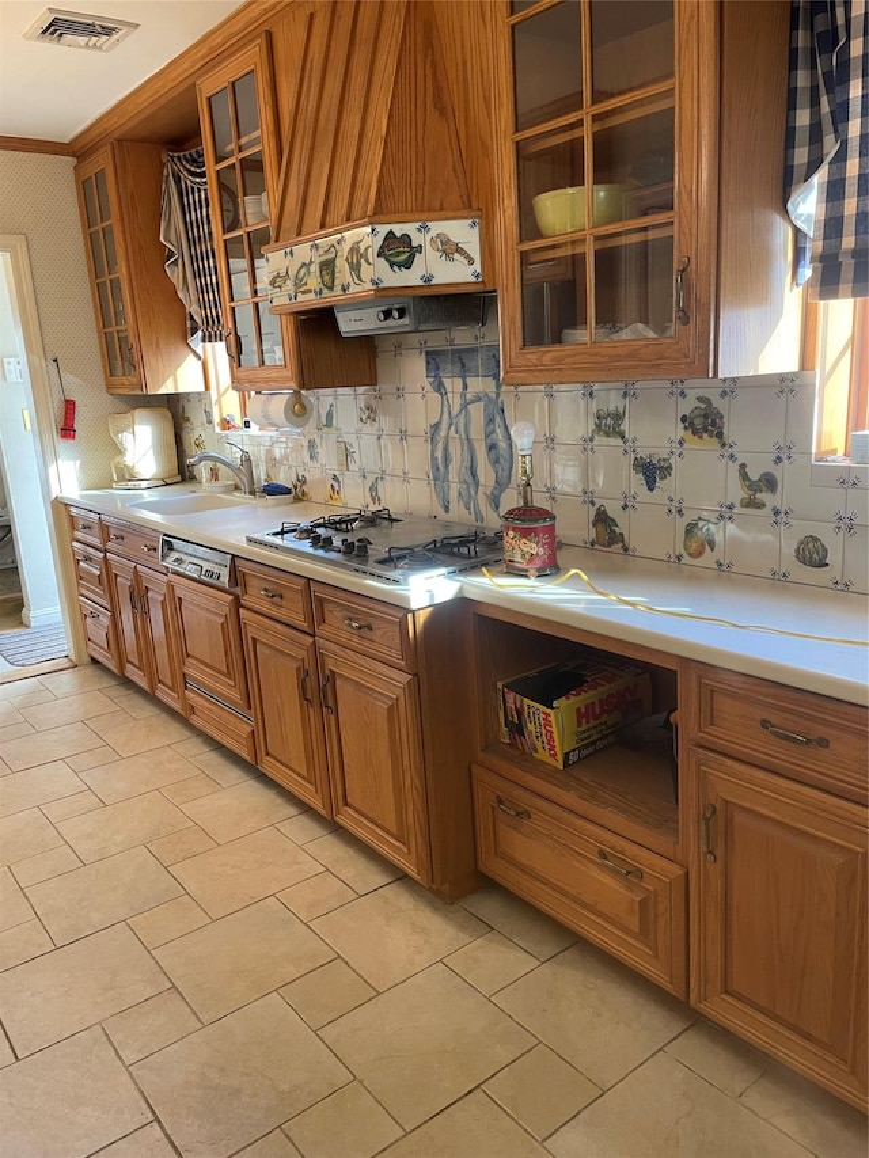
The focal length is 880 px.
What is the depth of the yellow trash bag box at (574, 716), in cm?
213.9
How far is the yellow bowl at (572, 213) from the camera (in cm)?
185.7
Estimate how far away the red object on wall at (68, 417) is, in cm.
412.9
